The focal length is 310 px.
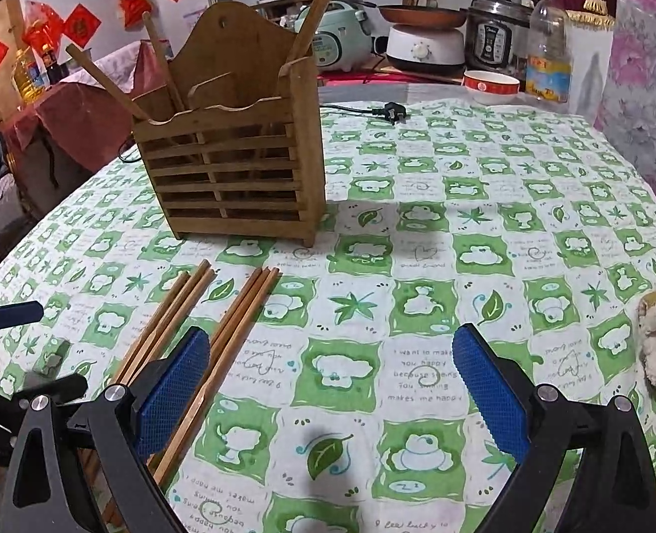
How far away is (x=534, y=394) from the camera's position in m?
0.065

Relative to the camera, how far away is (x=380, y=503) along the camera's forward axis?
0.109 meters

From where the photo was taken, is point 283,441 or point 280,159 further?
point 280,159

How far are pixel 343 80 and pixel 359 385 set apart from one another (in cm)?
82.1

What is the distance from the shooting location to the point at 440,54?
0.603 m

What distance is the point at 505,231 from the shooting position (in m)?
0.222

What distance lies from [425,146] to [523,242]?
19.2 cm

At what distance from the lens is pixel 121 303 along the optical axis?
0.215 m

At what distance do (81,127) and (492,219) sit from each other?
175.7 centimetres

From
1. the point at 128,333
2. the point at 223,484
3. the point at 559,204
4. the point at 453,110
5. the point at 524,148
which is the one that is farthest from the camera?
the point at 453,110

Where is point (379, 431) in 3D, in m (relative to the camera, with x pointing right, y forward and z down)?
(0.025, 0.137, 0.083)

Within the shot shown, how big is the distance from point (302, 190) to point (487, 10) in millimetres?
811

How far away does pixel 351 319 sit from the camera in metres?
0.187

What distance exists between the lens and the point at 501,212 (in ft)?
0.785

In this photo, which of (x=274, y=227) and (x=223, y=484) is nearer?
(x=223, y=484)

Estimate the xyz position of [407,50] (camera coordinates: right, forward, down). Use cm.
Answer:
(20.6, 62.7, -55.4)

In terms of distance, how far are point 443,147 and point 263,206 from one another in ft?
0.818

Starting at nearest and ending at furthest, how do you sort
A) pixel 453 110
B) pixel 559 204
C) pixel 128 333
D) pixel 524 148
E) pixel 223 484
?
pixel 223 484, pixel 128 333, pixel 559 204, pixel 524 148, pixel 453 110

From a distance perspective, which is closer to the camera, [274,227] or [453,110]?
[274,227]

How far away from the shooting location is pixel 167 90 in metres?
0.215

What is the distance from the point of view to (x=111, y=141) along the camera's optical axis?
51.44 inches

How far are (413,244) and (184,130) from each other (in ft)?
0.627

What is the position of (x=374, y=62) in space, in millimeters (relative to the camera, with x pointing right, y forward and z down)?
(135, 749, -594)
